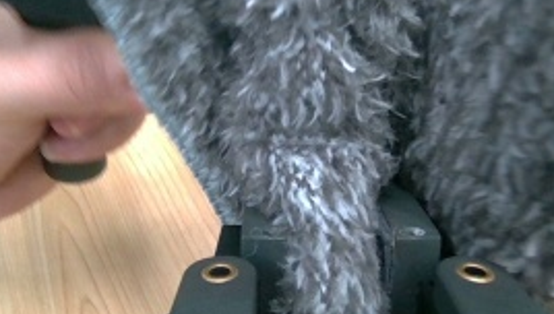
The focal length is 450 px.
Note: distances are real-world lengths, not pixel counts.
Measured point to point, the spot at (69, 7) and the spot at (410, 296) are 103 mm apart.
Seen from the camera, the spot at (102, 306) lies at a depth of 223 mm.
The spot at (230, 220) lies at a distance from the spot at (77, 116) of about 71 mm.
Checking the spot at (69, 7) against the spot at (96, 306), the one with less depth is the spot at (69, 7).
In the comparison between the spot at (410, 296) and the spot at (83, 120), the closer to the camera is the spot at (410, 296).
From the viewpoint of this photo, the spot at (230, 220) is 91 mm away.
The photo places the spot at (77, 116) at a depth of 135 mm.
